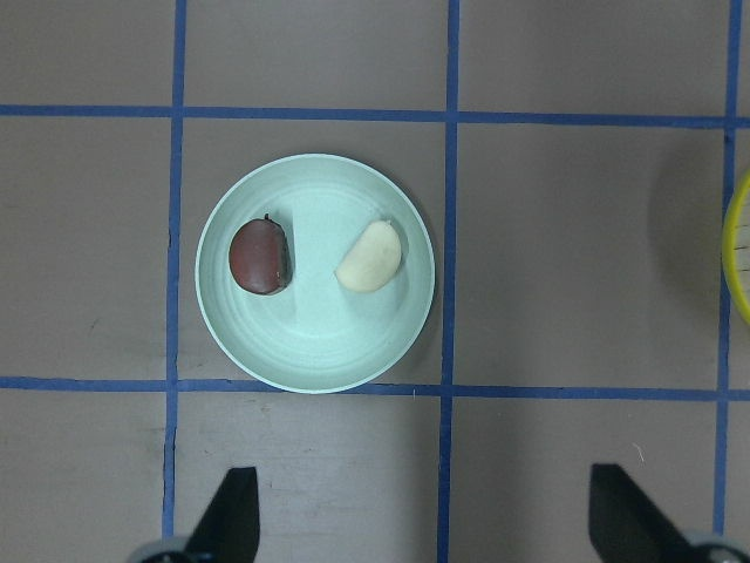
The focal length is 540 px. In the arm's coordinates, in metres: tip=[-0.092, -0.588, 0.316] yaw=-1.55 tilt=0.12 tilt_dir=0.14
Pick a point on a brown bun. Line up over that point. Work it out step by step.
Brown bun: at (260, 256)
Going straight down, the gripper lands at: (398, 356)
Offset right in the picture ≈ -0.110 m
Offset up in the picture ≈ 0.084 m
Picture right, in the arm's axes = (cos(yaw), sin(yaw)) = (cos(-1.55), sin(-1.55)) = (0.021, -1.000)
Picture up, in the arm's axes = (-sin(yaw), cos(yaw)) = (1.000, 0.021)
Move = offset right * picture right + offset up * picture up = -0.110 * (0.021, -1.000) + 0.084 * (1.000, 0.021) = (0.082, 0.112) m
Goal = tip + move = (-0.092, -0.588) + (0.082, 0.112) = (-0.010, -0.476) m
Length of the move = sqrt(0.082^2 + 0.112^2) = 0.139 m
Lined up before moving (within 0.02 m)? 0.139 >= 0.02, so no
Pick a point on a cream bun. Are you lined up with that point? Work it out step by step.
Cream bun: at (369, 258)
Going straight down, the gripper lands at: (398, 356)
Offset right in the picture ≈ -0.023 m
Offset up in the picture ≈ 0.082 m
Picture right, in the arm's axes = (cos(yaw), sin(yaw)) = (cos(-1.55), sin(-1.55)) = (0.021, -1.000)
Picture up, in the arm's axes = (-sin(yaw), cos(yaw)) = (1.000, 0.021)
Move = offset right * picture right + offset up * picture up = -0.023 * (0.021, -1.000) + 0.082 * (1.000, 0.021) = (0.082, 0.025) m
Goal = tip + move = (-0.092, -0.588) + (0.082, 0.025) = (-0.010, -0.563) m
Length of the move = sqrt(0.082^2 + 0.025^2) = 0.086 m
Lined up (within 0.02 m)? 0.086 >= 0.02, so no
